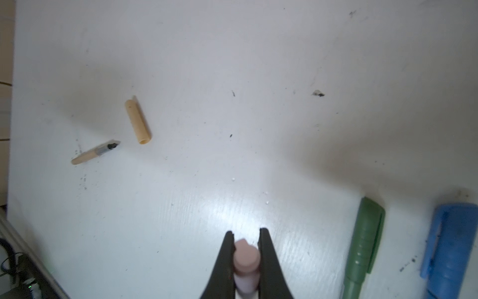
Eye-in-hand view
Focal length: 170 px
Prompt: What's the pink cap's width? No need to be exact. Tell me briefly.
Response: The pink cap: about 1 centimeter.

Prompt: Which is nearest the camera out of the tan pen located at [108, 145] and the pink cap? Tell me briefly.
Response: The nearer one is the pink cap.

